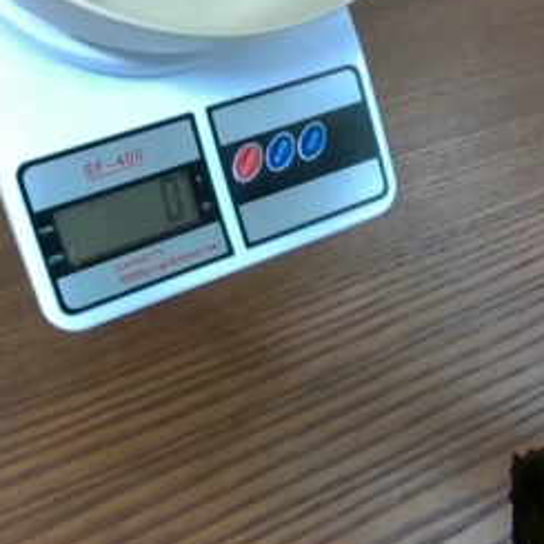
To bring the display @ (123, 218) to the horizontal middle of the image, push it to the right.
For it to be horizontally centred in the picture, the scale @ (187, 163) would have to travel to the right.
